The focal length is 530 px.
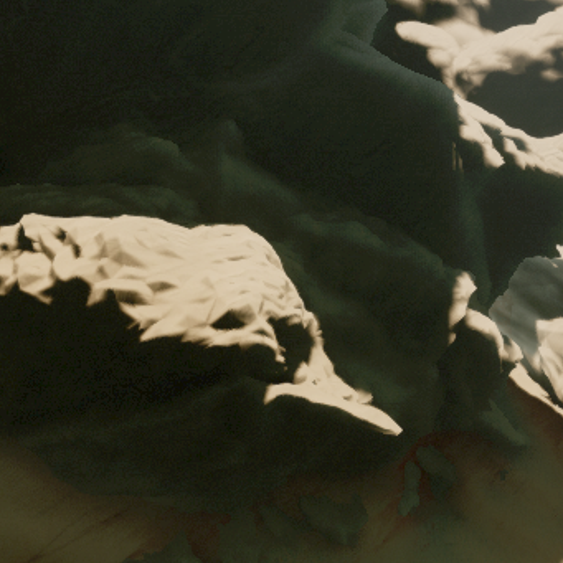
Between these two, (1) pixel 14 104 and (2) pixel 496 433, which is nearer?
(1) pixel 14 104

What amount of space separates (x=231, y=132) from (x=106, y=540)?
60.6 feet

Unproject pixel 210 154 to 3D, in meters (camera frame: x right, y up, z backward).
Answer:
(-3.32, 6.24, -25.54)

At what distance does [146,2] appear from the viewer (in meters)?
25.4

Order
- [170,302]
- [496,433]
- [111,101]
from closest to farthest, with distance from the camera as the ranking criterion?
[170,302]
[111,101]
[496,433]

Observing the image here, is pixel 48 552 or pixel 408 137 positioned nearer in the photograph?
pixel 48 552

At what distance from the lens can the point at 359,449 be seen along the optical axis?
1009 inches

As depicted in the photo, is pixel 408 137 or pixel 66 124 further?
pixel 408 137

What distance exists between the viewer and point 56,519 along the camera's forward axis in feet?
63.9

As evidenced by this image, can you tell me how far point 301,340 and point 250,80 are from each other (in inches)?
644

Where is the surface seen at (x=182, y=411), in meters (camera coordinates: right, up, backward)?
(-2.77, -3.70, -16.23)

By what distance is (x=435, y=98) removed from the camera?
3366 cm

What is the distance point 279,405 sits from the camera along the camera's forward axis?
57.8ft

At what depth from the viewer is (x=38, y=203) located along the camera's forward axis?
18749mm

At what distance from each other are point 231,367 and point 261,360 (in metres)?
0.99

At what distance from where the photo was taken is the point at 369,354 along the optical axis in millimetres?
24690

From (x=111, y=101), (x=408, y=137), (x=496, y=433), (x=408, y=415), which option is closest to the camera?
(x=408, y=415)

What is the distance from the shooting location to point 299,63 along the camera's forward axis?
30.8m

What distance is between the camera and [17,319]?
1635cm

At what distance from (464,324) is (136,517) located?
1901cm

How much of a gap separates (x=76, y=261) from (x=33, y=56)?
13.9m

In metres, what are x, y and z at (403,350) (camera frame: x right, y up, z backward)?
(6.25, -3.39, -26.52)

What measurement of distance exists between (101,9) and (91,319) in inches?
655
